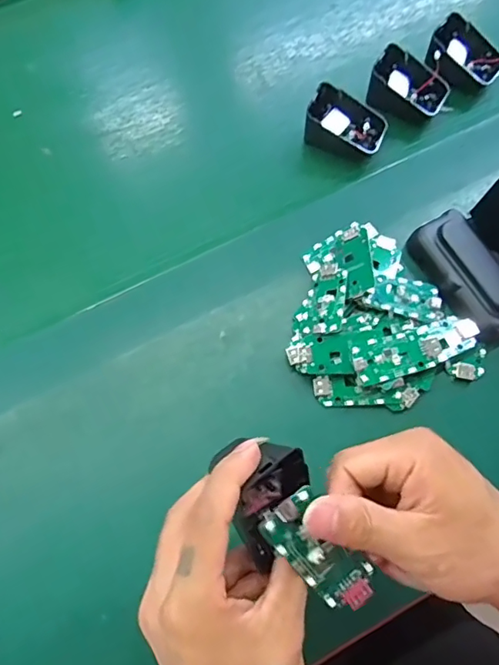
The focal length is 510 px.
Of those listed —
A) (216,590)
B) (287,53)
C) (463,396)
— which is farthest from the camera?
(287,53)

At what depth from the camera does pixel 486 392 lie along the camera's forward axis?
1.265ft

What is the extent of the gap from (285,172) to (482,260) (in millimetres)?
195

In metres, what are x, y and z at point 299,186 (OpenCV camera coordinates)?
(0.045, -0.133, 0.476)

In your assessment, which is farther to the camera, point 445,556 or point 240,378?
point 240,378

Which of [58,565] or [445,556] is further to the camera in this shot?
[58,565]

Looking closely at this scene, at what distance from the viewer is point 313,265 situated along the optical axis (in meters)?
0.42

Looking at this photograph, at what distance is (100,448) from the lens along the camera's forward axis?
0.36 metres

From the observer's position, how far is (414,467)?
244 millimetres

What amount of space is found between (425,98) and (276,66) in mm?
147

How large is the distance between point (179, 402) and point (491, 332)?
240mm

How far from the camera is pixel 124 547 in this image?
330mm

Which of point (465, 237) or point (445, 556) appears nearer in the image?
point (445, 556)

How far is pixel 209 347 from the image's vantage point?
396 millimetres

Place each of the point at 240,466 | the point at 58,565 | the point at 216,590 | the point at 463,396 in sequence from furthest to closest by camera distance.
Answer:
the point at 463,396
the point at 58,565
the point at 240,466
the point at 216,590

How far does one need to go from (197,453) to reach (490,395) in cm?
22.1

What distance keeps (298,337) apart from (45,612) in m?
0.25

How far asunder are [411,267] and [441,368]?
0.282 ft

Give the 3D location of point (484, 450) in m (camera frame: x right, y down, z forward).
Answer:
(0.170, 0.086, 0.373)

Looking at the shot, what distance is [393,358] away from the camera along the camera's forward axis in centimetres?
37.3

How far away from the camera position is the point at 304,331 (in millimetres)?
388

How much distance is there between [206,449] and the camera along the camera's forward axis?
1.201 feet

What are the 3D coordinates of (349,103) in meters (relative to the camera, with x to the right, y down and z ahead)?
(0.088, -0.200, 0.457)
